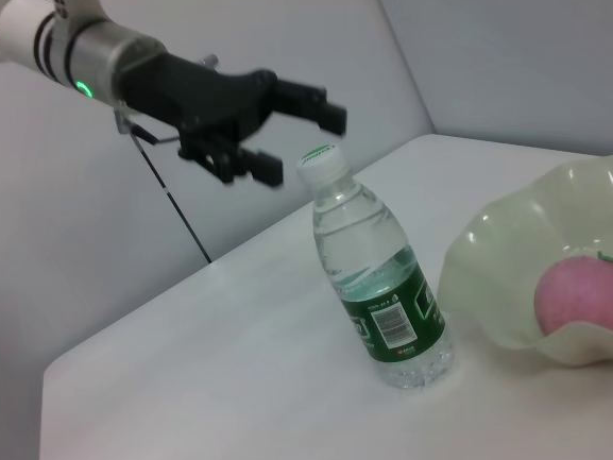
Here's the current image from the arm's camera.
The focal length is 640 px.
**What's the camera depth reading for pixel (528, 120)?**
Around 71.5 cm.

**Less than 60 cm from the camera: is that where the bottle at (384, 291) is?**
Yes.

**Please report the distance between the lens and pixel (6, 87).**
Around 74.6 cm.

